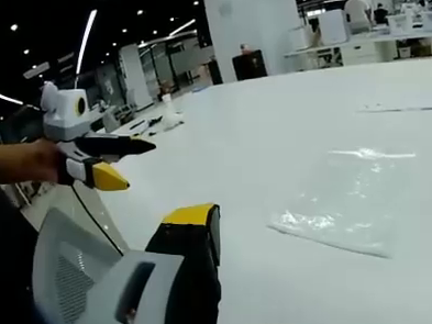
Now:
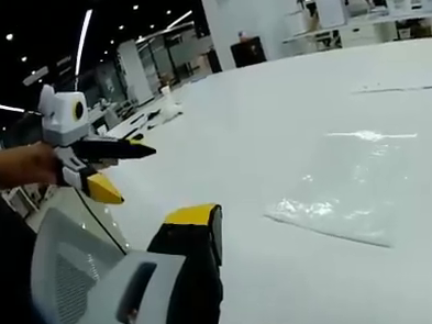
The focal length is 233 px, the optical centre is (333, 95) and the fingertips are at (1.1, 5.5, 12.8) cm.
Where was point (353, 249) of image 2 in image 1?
[353, 260]
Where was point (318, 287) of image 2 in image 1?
[319, 294]
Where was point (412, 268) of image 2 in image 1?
[410, 277]
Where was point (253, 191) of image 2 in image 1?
[255, 202]
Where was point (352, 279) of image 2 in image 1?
[352, 287]
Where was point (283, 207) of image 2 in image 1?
[286, 219]
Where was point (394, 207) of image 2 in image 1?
[393, 220]
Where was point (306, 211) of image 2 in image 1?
[308, 223]
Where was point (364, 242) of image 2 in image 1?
[364, 253]
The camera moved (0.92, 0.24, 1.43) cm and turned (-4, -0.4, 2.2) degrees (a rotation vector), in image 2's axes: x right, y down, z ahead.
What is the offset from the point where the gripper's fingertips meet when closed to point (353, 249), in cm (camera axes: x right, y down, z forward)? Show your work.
In image 1: (353, 260)
Lens distortion: too large to triangulate
Depth by eye: about 20.2 cm
Right of the camera: about 2.1 cm
Down from the camera: about 16.1 cm
Offset = (right, down, depth) - fingertips = (2.1, 16.1, 20.2) - (1.1, 5.5, 12.8) = (1.0, 10.6, 7.4) cm
Between the fingers? no
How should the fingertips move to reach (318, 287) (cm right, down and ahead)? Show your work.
In image 1: (319, 294)
Lens distortion: too large to triangulate
Depth by eye: about 16.6 cm
Right of the camera: about -1.4 cm
Down from the camera: about 18.5 cm
Offset = (right, down, depth) - fingertips = (-1.4, 18.5, 16.6) - (1.1, 5.5, 12.8) = (-2.5, 13.0, 3.8) cm
Between the fingers? no
